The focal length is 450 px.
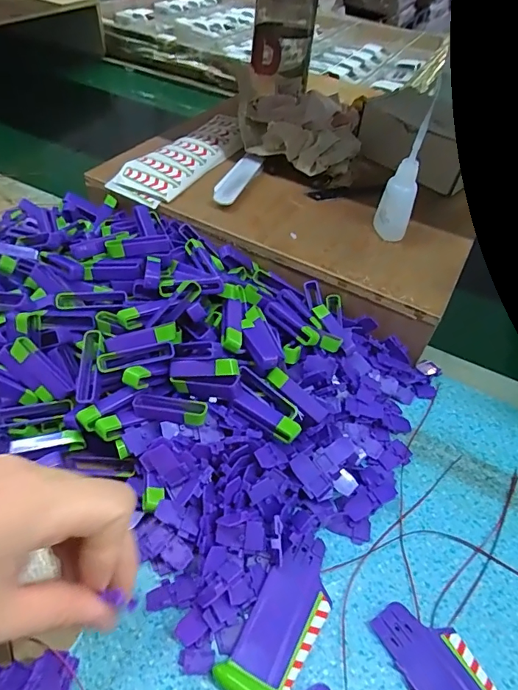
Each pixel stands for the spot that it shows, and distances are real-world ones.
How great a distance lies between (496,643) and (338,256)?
10.74 inches

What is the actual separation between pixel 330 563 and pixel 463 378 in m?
0.197

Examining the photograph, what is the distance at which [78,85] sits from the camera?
2.421ft

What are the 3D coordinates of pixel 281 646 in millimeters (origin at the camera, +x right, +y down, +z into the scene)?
(12, 156, 232)

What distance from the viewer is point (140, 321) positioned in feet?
0.986

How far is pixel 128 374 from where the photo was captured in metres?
0.270

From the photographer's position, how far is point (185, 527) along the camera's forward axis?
0.838 feet

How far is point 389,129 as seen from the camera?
46.8 cm

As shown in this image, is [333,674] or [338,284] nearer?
[333,674]

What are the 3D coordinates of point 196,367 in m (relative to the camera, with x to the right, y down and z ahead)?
(-0.039, 0.014, 0.280)

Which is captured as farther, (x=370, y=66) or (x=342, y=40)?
(x=342, y=40)

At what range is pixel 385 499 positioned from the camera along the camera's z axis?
0.948ft

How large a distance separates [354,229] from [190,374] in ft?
0.692

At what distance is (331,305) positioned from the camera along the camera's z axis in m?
0.370

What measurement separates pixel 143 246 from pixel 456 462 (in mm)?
278

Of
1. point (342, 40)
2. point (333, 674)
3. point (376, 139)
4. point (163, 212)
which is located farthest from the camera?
point (342, 40)

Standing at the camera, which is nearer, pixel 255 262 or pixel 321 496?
pixel 321 496

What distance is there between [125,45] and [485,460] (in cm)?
87.1

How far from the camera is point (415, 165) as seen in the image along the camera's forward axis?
0.355 m

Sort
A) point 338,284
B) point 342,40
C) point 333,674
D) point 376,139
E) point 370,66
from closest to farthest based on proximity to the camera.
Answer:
1. point 333,674
2. point 338,284
3. point 376,139
4. point 370,66
5. point 342,40

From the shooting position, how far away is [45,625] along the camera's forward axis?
0.177m

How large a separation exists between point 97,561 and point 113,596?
0.76 inches

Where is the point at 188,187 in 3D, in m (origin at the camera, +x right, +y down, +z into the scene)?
(-0.066, -0.149, 0.424)
